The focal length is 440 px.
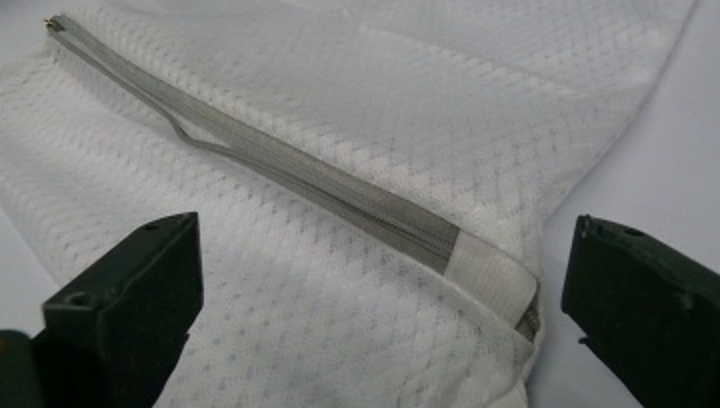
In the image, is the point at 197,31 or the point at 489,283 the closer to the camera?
the point at 489,283

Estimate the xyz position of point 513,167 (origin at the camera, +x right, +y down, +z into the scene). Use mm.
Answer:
(47, -12, 137)

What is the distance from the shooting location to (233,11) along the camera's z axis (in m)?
0.229

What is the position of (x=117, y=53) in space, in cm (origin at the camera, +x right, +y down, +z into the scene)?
(-11.1, -6.9, 19.2)

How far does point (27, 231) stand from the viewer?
0.160 metres

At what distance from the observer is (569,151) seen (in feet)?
0.496

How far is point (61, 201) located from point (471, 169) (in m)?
0.156

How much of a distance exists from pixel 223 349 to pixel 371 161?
0.072 meters

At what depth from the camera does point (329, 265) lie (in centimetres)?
14.2

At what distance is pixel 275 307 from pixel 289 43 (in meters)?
0.138

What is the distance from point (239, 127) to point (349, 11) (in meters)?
0.114

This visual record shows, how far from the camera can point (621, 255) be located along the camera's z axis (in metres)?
0.078

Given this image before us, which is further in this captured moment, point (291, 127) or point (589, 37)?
point (589, 37)

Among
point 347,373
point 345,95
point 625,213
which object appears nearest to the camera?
point 347,373

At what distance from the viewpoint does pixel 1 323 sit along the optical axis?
13.8 cm

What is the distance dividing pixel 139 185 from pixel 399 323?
120 mm

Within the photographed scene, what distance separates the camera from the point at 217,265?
144 mm

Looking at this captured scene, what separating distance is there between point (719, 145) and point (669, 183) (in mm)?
28

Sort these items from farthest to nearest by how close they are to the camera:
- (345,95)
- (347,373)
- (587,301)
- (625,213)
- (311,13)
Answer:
(311,13) → (345,95) → (625,213) → (347,373) → (587,301)

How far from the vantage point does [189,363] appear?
12.4 cm

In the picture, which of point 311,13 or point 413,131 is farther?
point 311,13

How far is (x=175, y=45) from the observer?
183 millimetres

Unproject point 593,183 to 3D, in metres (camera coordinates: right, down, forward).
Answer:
(0.083, -0.008, 0.158)
